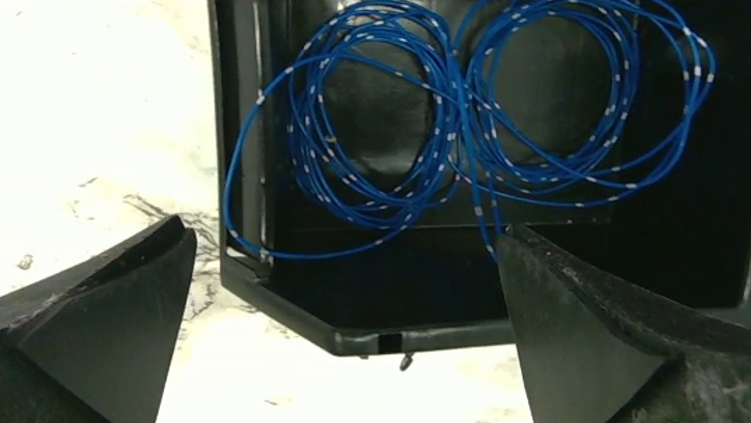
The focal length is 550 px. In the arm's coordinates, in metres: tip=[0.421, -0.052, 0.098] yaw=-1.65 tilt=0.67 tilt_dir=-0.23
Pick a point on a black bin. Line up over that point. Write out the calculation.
Black bin: at (694, 238)
Where the gripper would land: (330, 182)
Gap right in the image ~ 0.127 m
Gap up in the image ~ -0.018 m
Image right, in the arm's axes = (cos(yaw), sin(yaw)) = (cos(-1.65), sin(-1.65)) = (-0.079, -0.997)
Image up, in the arm's axes = (-sin(yaw), cos(yaw)) = (0.997, -0.079)
Move = gap right * image right + gap up * image up = 0.127 * (-0.079, -0.997) + (-0.018) * (0.997, -0.079) = (-0.028, -0.125) m
Goal = tip + move = (0.421, -0.052) + (-0.028, -0.125) = (0.393, -0.177) m
Length of the move = sqrt((-0.028)**2 + (-0.125)**2) = 0.128 m
Already lined up (within 0.02 m)? 0.128 >= 0.02, so no
